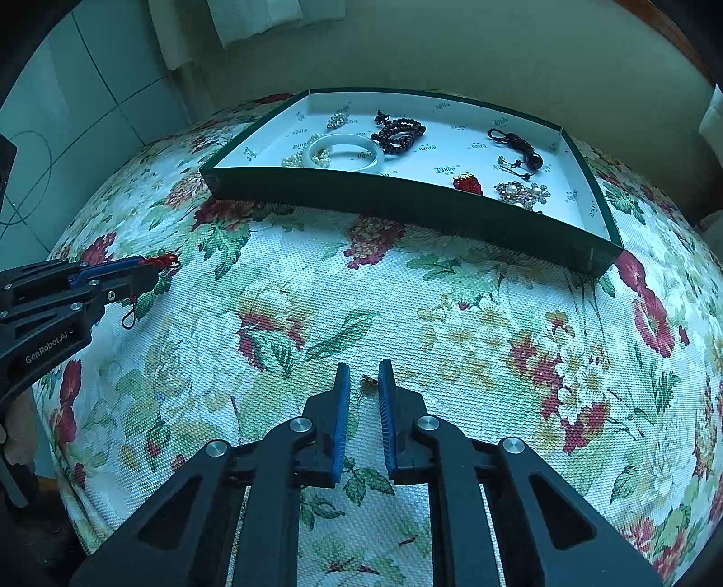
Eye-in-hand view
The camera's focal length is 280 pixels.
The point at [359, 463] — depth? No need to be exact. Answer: 4 inches
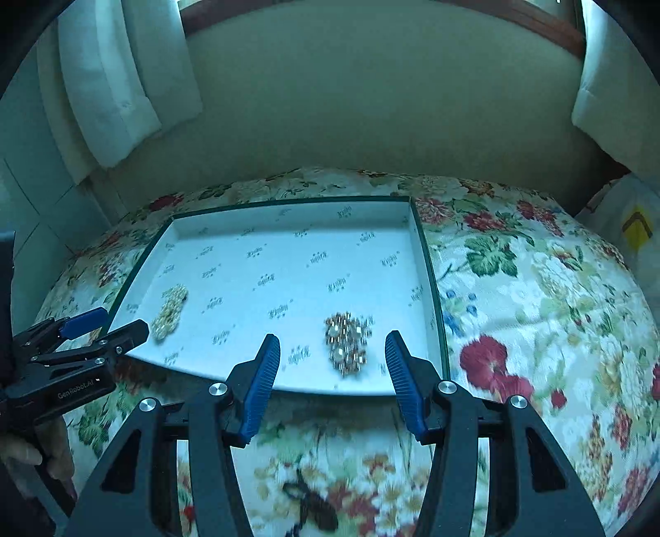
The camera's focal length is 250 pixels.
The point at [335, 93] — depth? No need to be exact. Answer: 15 inches
